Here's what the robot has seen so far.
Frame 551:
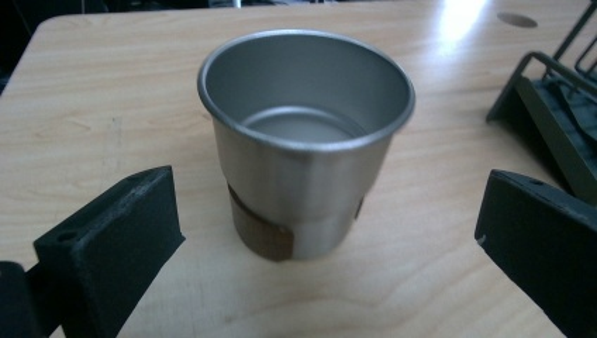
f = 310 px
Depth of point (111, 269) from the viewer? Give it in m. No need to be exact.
0.06 metres.
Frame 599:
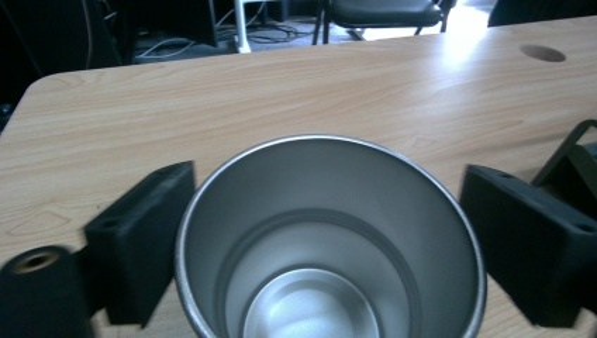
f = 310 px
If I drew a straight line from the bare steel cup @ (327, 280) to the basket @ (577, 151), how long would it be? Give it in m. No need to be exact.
0.17 metres.
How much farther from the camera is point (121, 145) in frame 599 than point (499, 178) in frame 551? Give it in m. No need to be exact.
0.15 metres.
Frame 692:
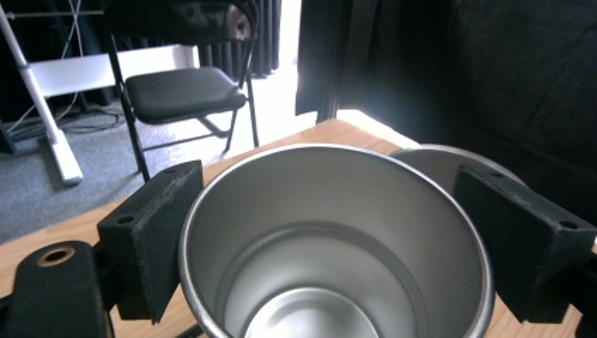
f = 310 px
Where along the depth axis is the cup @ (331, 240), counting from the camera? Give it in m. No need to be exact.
0.11 metres.
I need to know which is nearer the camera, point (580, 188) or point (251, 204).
Point (251, 204).
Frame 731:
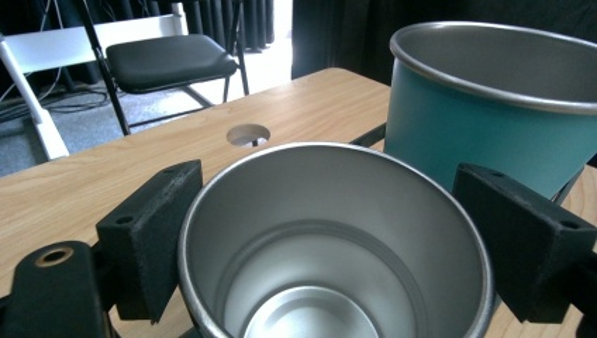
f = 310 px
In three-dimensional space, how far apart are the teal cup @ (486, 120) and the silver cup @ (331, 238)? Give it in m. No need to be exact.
0.06 metres.
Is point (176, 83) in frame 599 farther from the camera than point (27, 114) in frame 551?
Yes.
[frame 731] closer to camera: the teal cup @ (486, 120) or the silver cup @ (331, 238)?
The teal cup.
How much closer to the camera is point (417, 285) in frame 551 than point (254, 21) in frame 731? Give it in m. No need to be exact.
2.04 metres.
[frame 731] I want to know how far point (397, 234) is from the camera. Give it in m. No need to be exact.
0.10 metres.
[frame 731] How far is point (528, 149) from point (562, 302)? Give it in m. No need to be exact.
0.04 metres.
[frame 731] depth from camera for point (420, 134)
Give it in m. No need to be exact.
0.11 metres.
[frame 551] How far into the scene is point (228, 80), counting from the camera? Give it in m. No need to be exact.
0.13 metres.
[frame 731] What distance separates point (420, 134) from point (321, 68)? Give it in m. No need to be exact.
1.43 metres.
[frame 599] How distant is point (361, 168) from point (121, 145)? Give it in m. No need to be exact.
0.20 metres.
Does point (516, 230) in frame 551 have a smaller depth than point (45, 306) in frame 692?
No.
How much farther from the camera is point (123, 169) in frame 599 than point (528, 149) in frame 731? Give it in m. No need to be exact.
0.12 metres.
